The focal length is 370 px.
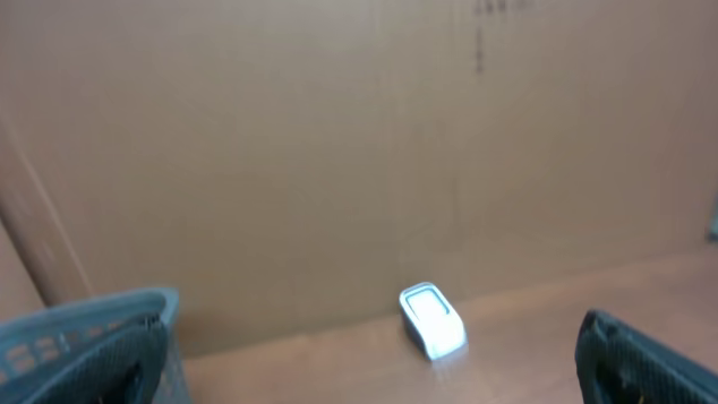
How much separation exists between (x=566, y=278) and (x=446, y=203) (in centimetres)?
37.1

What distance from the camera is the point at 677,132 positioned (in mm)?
813

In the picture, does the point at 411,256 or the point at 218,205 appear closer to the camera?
the point at 218,205

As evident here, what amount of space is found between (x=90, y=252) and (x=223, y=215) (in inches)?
10.72

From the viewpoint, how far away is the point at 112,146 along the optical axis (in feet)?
2.144

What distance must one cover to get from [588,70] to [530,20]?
16.8cm

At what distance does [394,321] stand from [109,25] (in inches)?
30.39

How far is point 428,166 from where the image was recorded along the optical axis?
0.754 m

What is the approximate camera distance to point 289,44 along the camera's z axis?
63.2 cm

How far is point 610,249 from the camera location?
918 millimetres

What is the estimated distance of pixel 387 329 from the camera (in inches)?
31.74

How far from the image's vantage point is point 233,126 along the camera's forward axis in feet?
2.198

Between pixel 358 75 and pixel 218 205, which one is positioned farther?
pixel 218 205

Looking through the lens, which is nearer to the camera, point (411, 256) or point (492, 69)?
point (492, 69)

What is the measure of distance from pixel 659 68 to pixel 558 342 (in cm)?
93.5

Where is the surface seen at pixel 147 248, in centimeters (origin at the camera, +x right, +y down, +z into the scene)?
(-42.4, 9.3, 73.7)

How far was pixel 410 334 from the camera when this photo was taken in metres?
0.772

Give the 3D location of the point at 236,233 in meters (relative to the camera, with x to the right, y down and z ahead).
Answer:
(-0.251, 0.065, 0.752)

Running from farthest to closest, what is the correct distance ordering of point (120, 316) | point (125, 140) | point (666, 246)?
point (666, 246)
point (125, 140)
point (120, 316)

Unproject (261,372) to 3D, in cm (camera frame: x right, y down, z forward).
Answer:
(-19.9, 34.7, 74.4)

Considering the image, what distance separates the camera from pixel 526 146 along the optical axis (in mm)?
769

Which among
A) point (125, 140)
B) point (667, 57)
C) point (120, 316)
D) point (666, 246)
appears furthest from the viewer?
point (666, 246)

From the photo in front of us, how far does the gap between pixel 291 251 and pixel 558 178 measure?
24.01 inches
